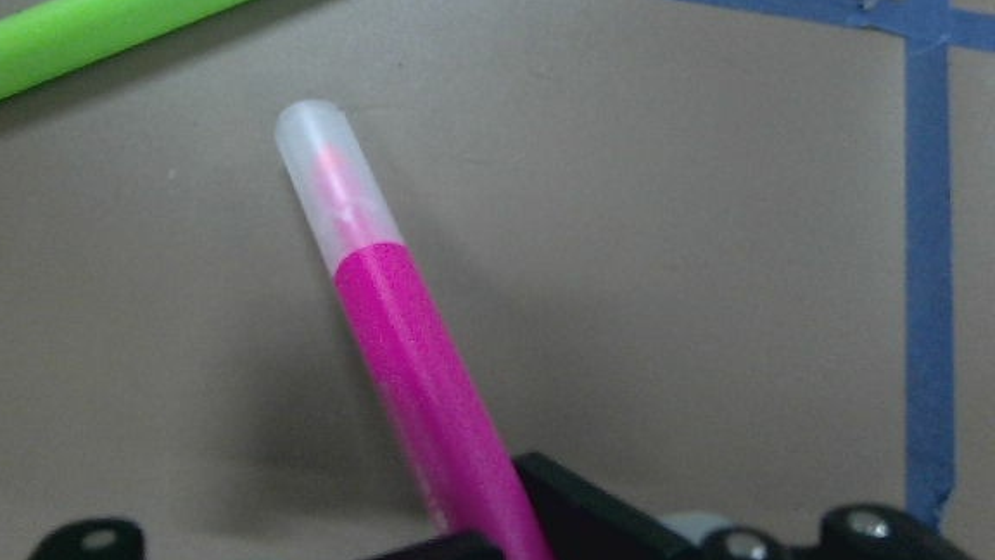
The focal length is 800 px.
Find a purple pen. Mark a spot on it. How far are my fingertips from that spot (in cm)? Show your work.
Where the fingertips would meet: pixel (504, 479), depth ≈ 16.0 cm
Purple pen: pixel (451, 441), depth ≈ 13.2 cm
Ahead = object depth - fingertip depth = 13.2 - 16.0 = -2.8 cm
Right of the fingertips ≈ -1.1 cm
Down from the fingertips ≈ -1.6 cm
Straight-line distance = √(ahead² + right² + down²) = √((-2.8)² + (-1.1)² + (-1.6)²) = 3.4 cm
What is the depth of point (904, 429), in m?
0.159
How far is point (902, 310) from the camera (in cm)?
16.7
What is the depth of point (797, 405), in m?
0.160
